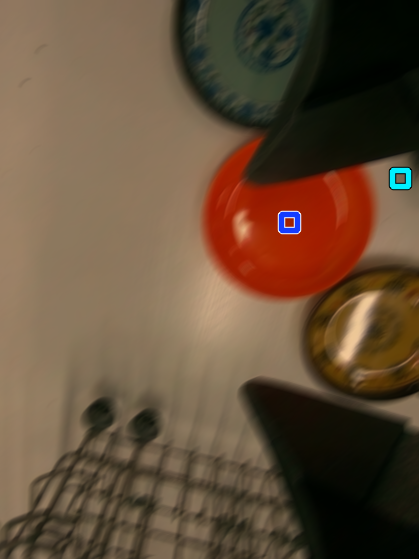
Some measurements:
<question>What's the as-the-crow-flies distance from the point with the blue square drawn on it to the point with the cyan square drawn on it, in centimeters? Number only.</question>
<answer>10.4</answer>
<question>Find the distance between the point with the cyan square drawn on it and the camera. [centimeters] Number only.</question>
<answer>30.3</answer>
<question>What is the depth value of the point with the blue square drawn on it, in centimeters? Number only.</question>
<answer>32.0</answer>
